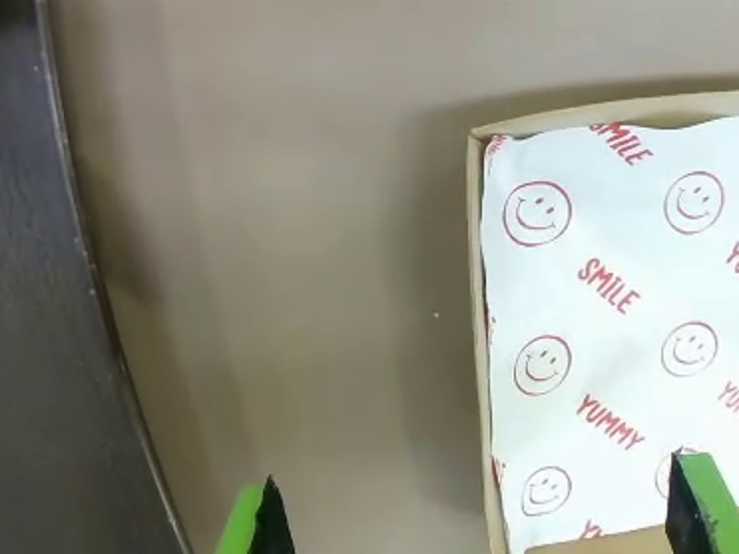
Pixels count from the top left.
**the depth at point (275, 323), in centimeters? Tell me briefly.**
Roughly 19.4 cm.

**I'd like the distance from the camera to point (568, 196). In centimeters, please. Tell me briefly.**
Looks like 18.0 cm.

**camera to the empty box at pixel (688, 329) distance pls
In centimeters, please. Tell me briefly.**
Estimated at 19.2 cm.

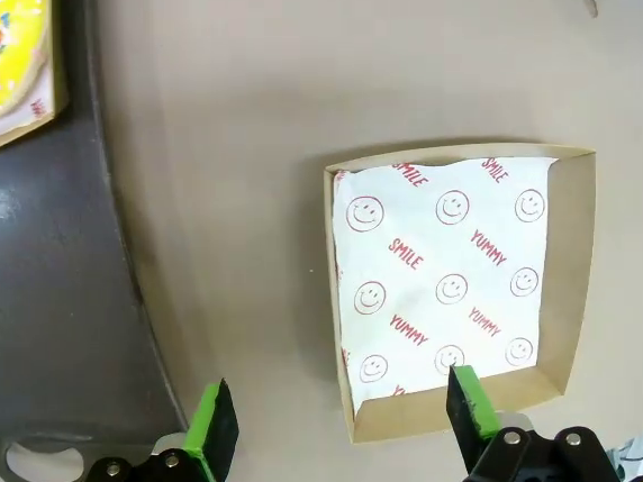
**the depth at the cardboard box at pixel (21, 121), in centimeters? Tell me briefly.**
Roughly 14.3 cm.

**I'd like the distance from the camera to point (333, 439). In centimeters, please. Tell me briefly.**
Looks like 23.0 cm.

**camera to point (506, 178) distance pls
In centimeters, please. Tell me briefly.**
Estimated at 19.2 cm.

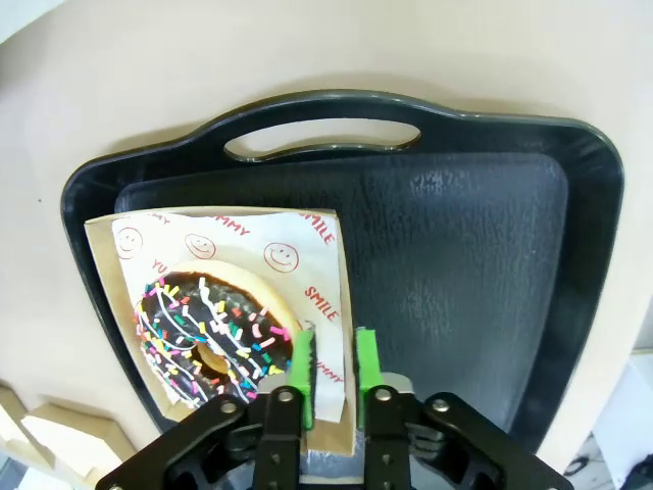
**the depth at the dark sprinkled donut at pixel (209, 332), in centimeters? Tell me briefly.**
Roughly 16.1 cm.

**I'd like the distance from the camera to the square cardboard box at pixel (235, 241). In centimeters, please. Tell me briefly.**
Looks like 15.3 cm.

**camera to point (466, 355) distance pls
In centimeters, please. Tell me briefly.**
Estimated at 21.3 cm.

